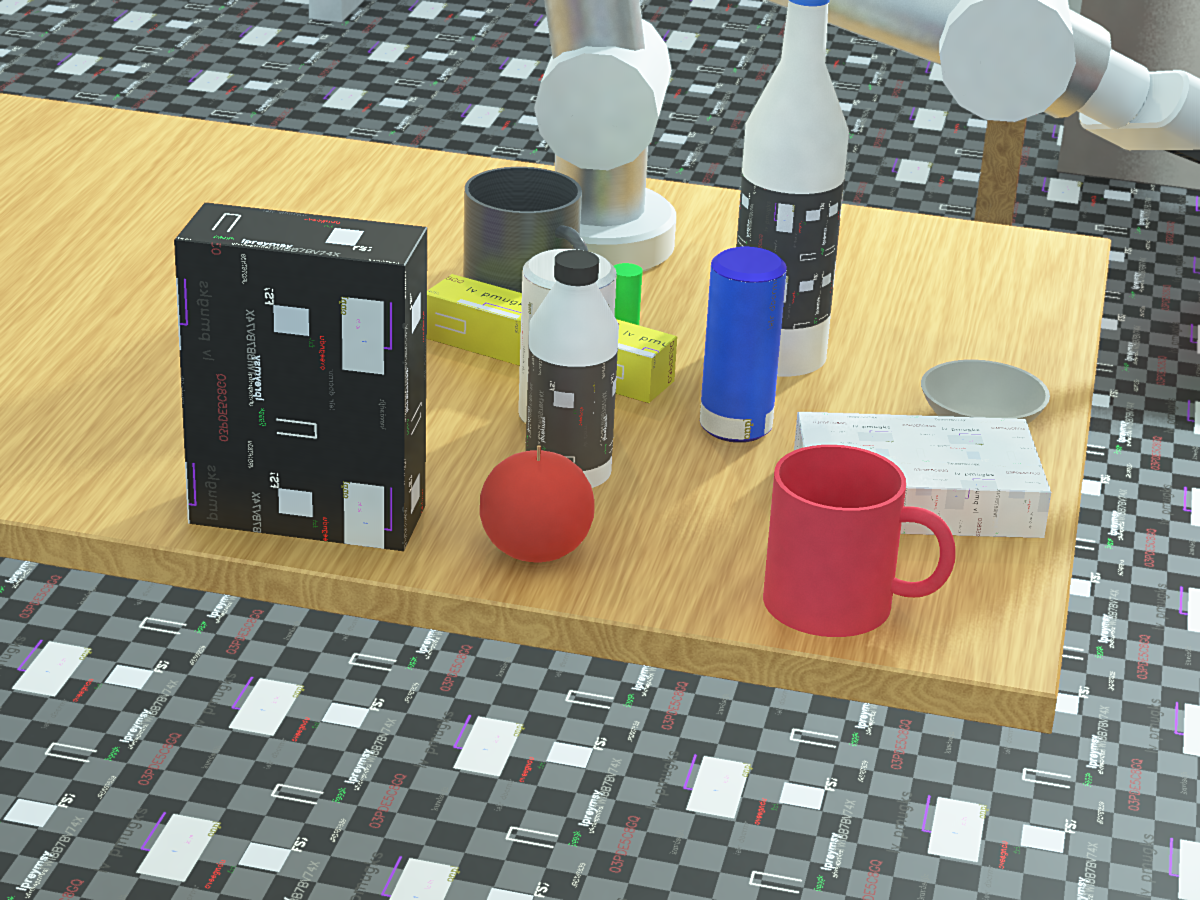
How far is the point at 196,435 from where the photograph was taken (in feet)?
5.072

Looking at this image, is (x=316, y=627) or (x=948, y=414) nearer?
(x=948, y=414)

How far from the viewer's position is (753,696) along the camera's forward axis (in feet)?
8.528

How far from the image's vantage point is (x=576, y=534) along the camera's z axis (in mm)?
1532

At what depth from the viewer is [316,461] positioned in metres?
1.540

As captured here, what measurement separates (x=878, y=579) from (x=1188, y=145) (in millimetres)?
527

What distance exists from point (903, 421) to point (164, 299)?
23.65 inches

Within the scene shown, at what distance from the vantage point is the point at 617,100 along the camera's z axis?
6.154 ft

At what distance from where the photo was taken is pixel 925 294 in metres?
1.942

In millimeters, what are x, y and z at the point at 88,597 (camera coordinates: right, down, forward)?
(-584, 168, 2714)

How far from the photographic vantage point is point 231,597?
2.726 meters

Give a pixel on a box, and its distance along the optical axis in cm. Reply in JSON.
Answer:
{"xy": [950, 467], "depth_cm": 161.6}

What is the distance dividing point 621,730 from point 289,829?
381mm

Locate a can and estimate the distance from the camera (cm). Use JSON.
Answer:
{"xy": [742, 343], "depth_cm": 166.7}

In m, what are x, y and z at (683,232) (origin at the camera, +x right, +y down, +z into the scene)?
(0.071, -0.186, 2.030)

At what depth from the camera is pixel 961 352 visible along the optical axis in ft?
6.078

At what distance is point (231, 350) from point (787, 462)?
0.360 m

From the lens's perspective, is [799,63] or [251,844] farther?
[251,844]
